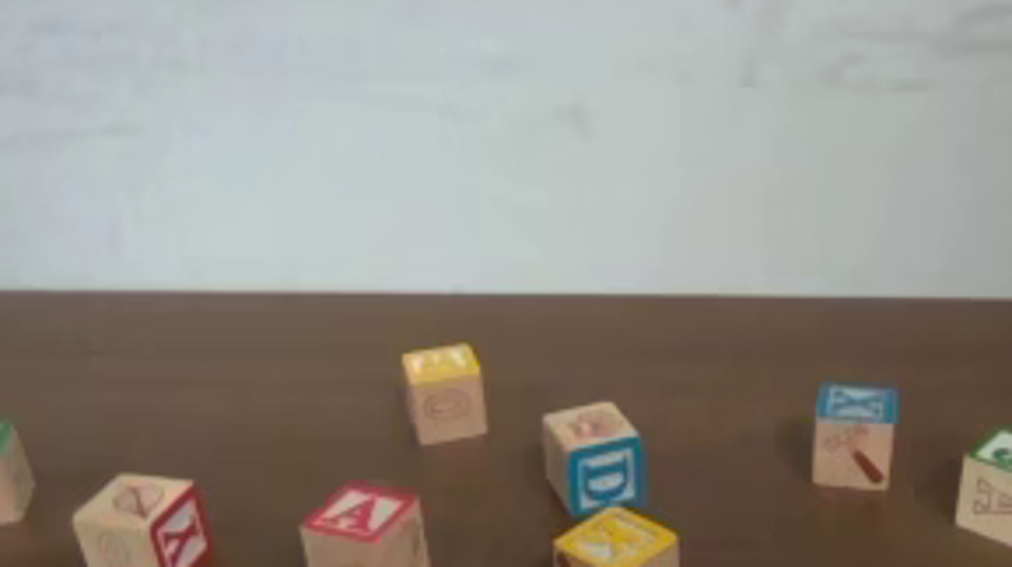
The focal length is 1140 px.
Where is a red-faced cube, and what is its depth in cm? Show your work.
Location: (362, 530)
Opposite edges: (306, 547), (425, 547)
Apparent size = 425 - 306 = 119 px
Real size: about 4.1 cm
Distance from the camera = focal length * real size / apparent size = 1140 * 4.1 / 119 = 39.3 cm
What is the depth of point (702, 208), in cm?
60.9
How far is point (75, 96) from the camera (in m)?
0.607
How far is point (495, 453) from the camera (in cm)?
49.2
